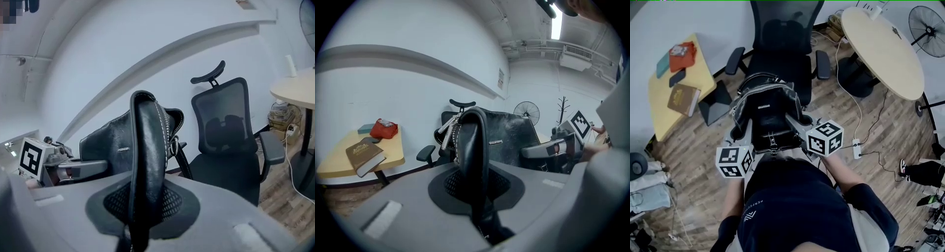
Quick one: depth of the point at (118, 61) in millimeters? 849 mm
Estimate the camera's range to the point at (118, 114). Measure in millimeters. 1152 mm
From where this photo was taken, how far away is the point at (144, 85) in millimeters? 1020 mm
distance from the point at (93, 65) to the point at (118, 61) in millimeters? 410 mm
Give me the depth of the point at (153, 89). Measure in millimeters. 1019 mm
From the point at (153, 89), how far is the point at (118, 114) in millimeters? 576 mm
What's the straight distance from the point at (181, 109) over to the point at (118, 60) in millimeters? 919 mm
